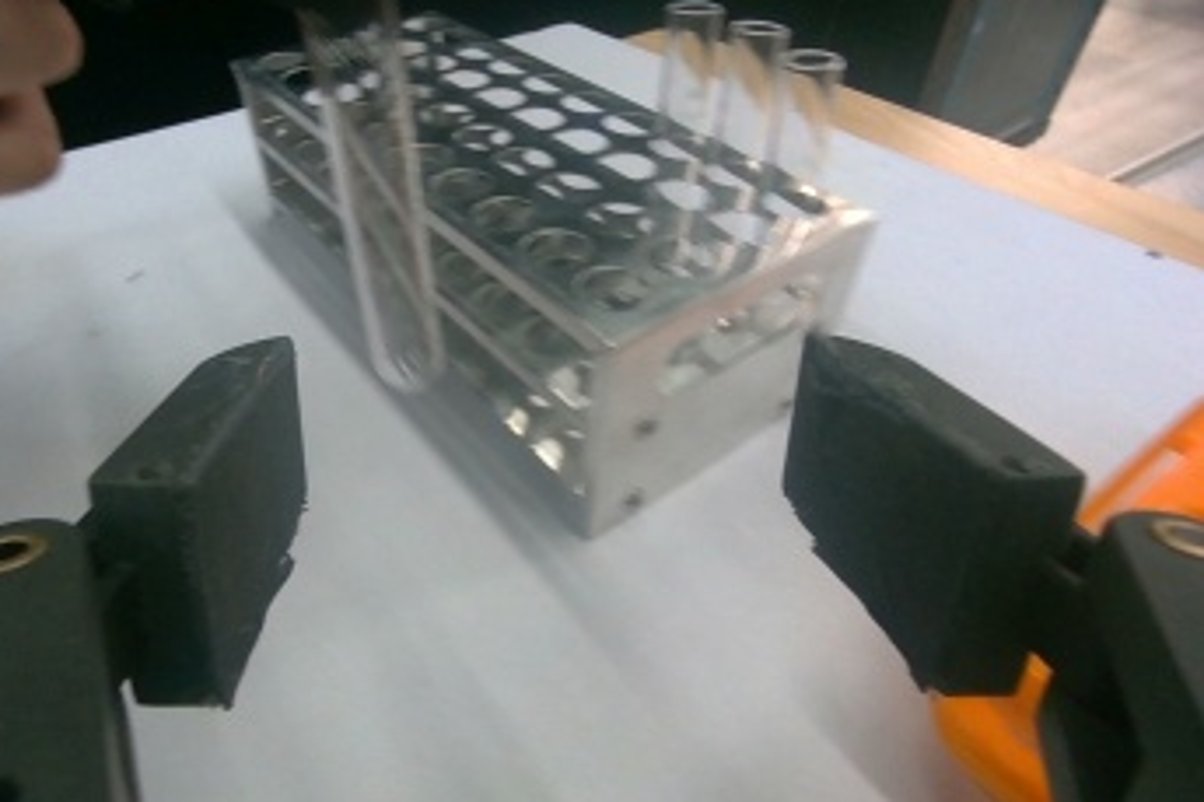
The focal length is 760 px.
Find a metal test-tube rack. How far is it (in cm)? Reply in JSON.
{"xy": [624, 337], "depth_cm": 17.9}
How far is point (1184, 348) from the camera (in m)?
0.279
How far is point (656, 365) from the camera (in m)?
0.192
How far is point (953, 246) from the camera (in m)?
0.332
